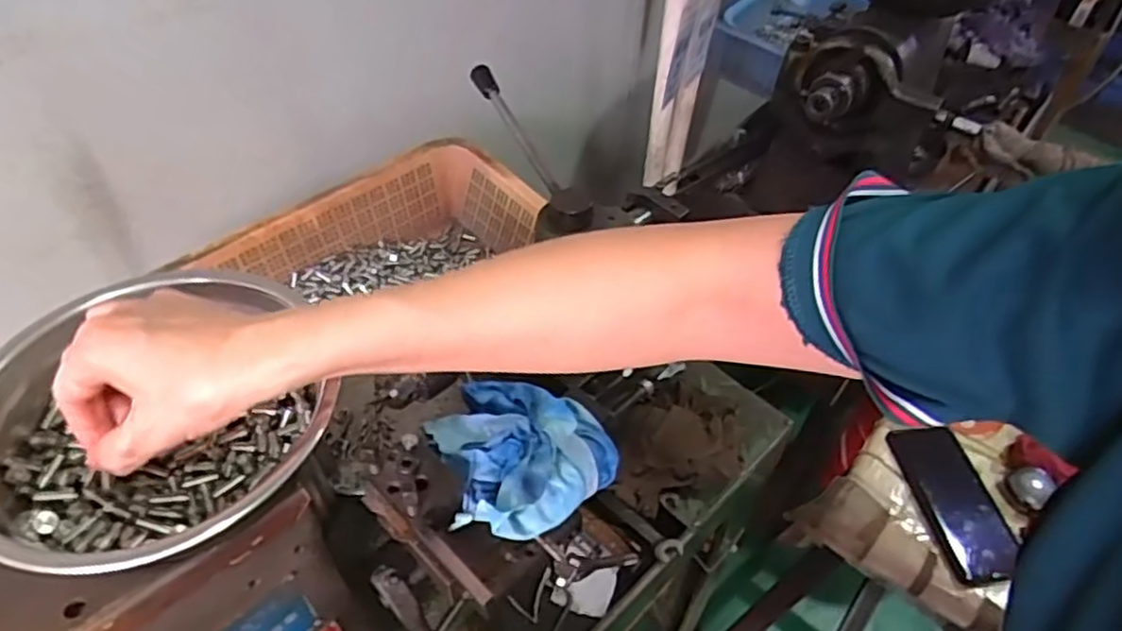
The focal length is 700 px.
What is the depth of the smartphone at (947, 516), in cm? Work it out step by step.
Opposite edges: (920, 428), (1000, 582)
Actual size parallel to the image plane: about 17.0 cm
Size in pixels = sqrt((1000 - 920)^2 + (582 - 428)^2) = 174 px
Depth = focal length * actual size / size in pixels = 700 * 17.0 / 174 = 68.4 cm
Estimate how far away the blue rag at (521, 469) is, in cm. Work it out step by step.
Opposite edges: (430, 443), (614, 443)
Actual size parallel to the image plane: about 12.0 cm
Size in pixels = 614 - 430 = 184 px
Depth = focal length * actual size / size in pixels = 700 * 12.0 / 184 = 45.7 cm
